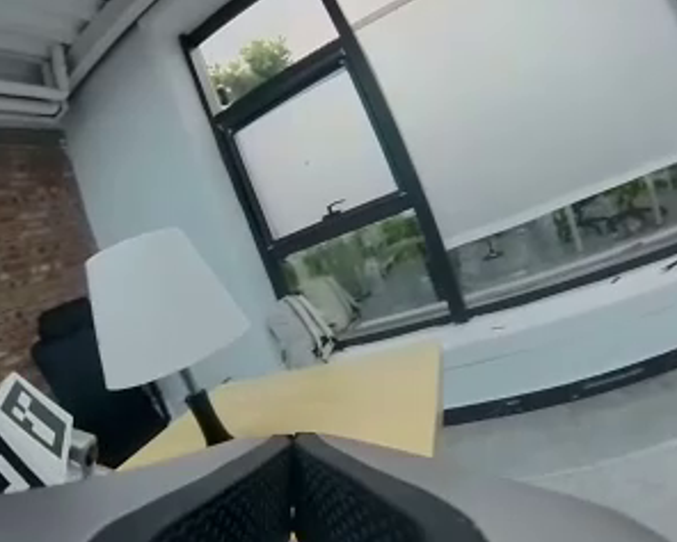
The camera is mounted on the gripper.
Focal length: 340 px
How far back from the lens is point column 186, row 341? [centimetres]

37

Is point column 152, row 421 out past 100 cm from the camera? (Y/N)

Y.

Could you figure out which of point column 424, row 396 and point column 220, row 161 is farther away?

point column 220, row 161

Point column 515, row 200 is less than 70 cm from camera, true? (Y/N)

N.

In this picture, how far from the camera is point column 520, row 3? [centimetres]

134

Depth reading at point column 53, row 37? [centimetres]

155

